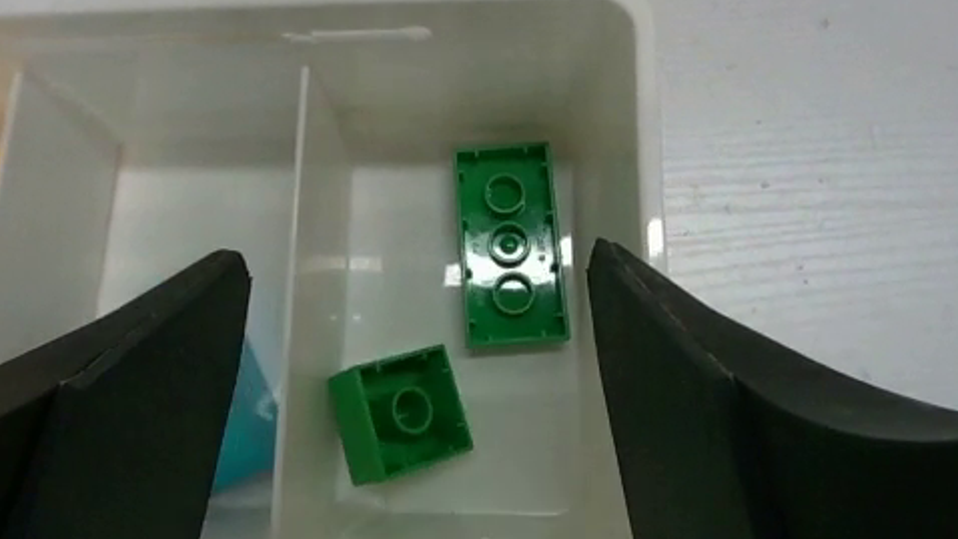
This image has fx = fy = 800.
Which way do you shift the gripper sideways to widen the gap between it and the green brick located at [514, 295]?
Options: left | right
left

in the photo, does the green lego located at [397, 407] have to go down or up to get to the green brick located at [514, 295]?
Options: down | up
up

